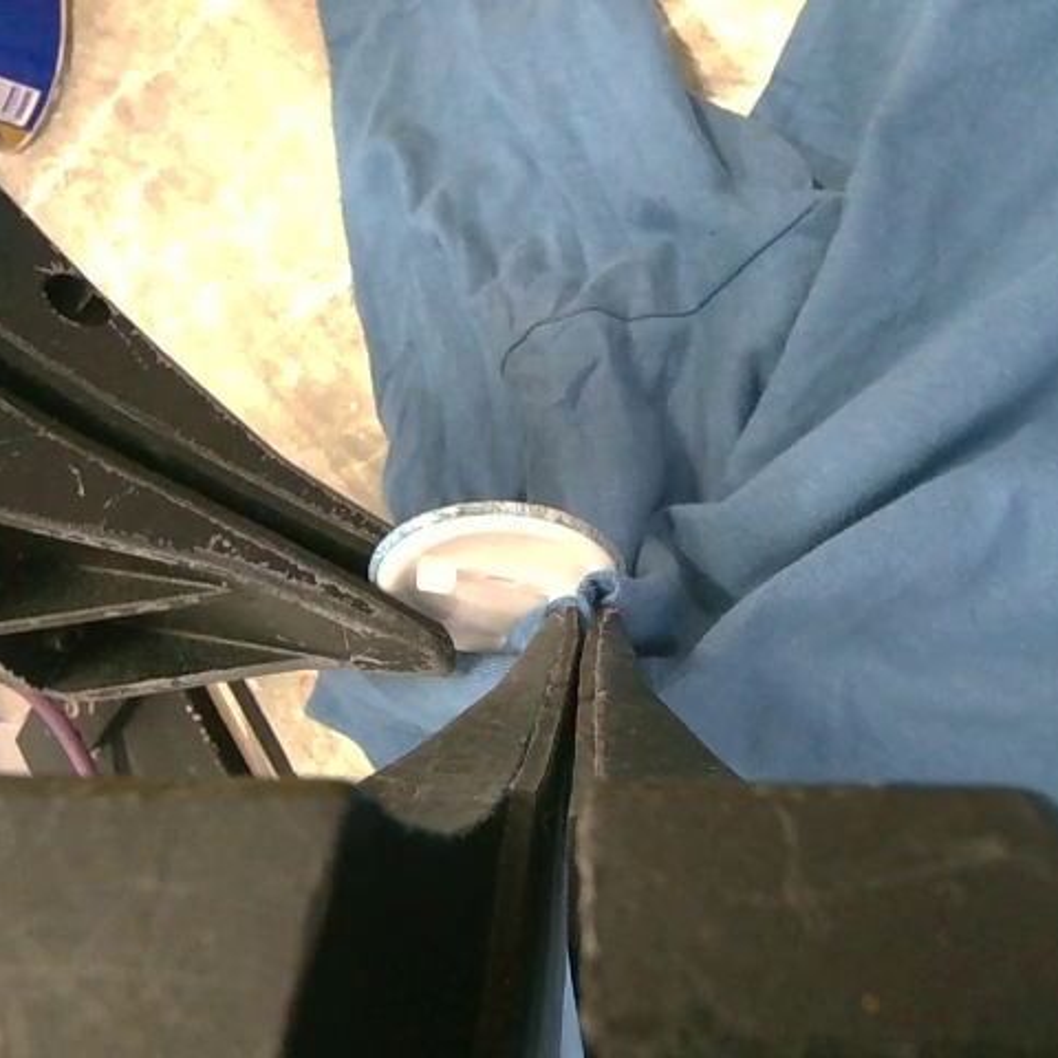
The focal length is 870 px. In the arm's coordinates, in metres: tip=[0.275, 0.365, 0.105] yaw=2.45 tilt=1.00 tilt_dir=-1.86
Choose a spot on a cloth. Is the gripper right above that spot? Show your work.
Cloth: at (909, 362)
Going straight down, the gripper lands at: (712, 610)
Gap right in the picture ≈ 0.040 m
Gap up in the picture ≈ 0.053 m
Picture right, in the arm's axes = (cos(yaw), sin(yaw)) = (cos(2.45), sin(2.45)) = (-0.770, 0.638)
Picture up, in the arm's axes = (-sin(yaw), cos(yaw)) = (-0.638, -0.770)
Move = gap right × picture right + gap up × picture up = 0.040 × (-0.770, 0.638) + 0.053 × (-0.638, -0.770) = (-0.065, -0.015) m
Goal = tip + move = (0.275, 0.365) + (-0.065, -0.015) = (0.210, 0.350) m
Length of the move = √((-0.065)² + (-0.015)²) = 0.067 m
Lined up (within 0.02 m)? 0.067 ≥ 0.02, so no
